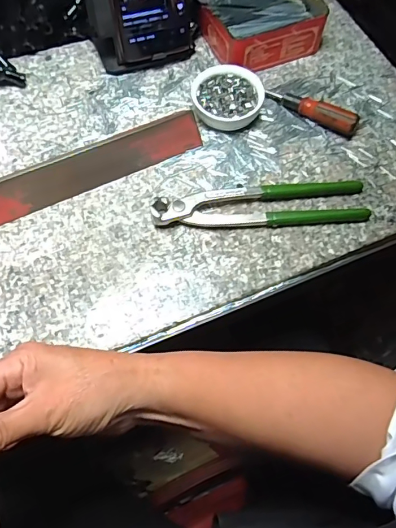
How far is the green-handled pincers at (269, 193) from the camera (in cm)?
41.6
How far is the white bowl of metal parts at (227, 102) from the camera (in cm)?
46.5
